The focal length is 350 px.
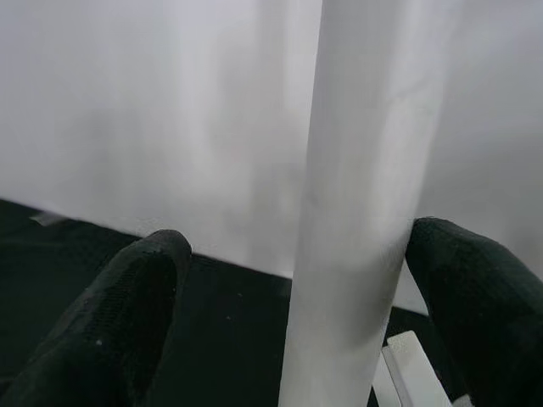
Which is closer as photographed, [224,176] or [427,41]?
[427,41]

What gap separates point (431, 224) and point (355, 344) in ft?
0.128

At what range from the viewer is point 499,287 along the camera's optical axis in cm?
6.4

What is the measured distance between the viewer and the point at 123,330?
6.3cm

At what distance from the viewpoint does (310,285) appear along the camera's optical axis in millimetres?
96

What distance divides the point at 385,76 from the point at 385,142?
14 millimetres

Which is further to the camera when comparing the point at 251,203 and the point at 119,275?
the point at 251,203

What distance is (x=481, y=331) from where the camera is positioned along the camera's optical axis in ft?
0.213

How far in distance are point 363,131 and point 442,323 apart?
0.151ft

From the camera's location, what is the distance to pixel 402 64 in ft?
0.228

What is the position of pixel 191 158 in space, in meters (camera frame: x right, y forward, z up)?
(-0.108, 0.453, 0.057)

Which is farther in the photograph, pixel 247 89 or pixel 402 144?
pixel 247 89

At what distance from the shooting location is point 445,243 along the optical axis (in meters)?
0.079

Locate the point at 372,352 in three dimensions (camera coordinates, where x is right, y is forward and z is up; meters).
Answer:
(0.029, 0.100, -0.044)

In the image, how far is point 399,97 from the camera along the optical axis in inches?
2.84

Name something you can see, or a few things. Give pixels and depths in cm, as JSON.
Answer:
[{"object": "shaft", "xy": [365, 213], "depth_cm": 8.2}]

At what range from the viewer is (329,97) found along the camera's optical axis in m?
0.080

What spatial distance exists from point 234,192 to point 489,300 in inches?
15.82
